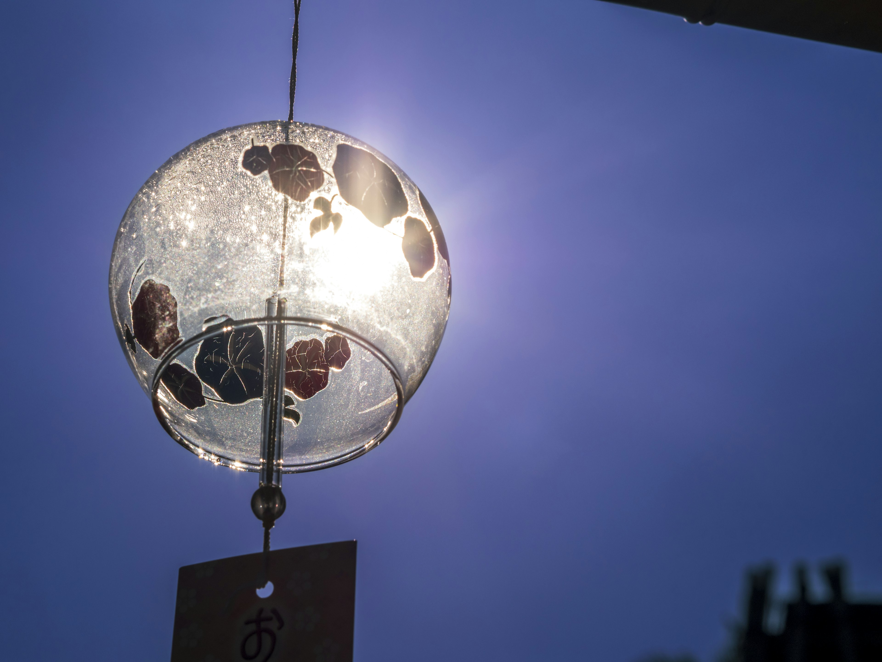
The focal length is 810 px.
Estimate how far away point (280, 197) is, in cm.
18.2
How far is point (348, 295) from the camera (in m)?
0.179
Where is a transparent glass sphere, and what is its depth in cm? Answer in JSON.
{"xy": [279, 294], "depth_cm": 17.9}
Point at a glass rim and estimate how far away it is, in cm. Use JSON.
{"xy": [275, 320], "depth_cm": 17.4}
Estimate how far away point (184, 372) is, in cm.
19.8
